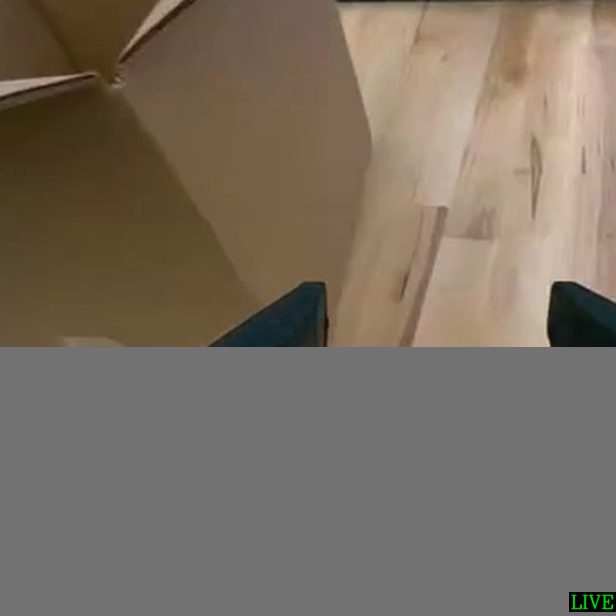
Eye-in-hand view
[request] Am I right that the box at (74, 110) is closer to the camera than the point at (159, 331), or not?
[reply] Yes.
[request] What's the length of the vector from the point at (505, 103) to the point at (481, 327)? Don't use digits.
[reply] Twenty-five centimetres.
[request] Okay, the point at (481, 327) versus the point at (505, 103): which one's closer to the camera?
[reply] The point at (481, 327).
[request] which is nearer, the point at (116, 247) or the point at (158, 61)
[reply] The point at (158, 61).
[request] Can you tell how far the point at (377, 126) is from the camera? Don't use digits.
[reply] Sixty centimetres.
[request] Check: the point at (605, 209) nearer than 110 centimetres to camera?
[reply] Yes.
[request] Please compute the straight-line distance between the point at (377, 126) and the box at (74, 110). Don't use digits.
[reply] Forty centimetres.
